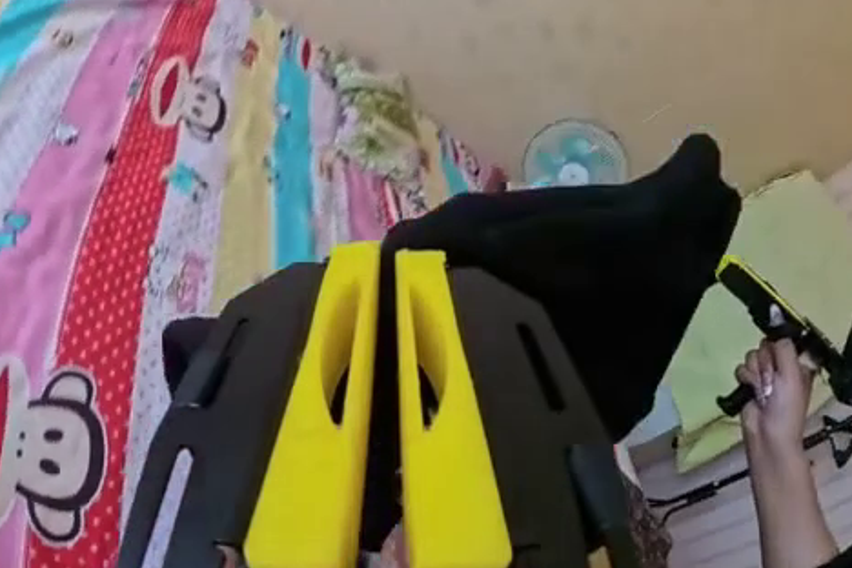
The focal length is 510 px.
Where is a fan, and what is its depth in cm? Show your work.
Pixel: (572, 152)
Edge pixels: (525, 155), (624, 150)
Span in the image = √((624 − 525)² + (155 − 150)²) = 99 px
Actual span ≈ 28.6 cm
Distance from the camera = focal length × actual span ÷ span in the image = 510 × 28.6 ÷ 99 = 147.3 cm
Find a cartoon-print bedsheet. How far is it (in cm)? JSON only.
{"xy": [31, 141], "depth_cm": 57.3}
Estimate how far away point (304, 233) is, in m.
0.870
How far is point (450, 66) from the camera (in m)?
1.375
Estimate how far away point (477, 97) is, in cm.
146.0
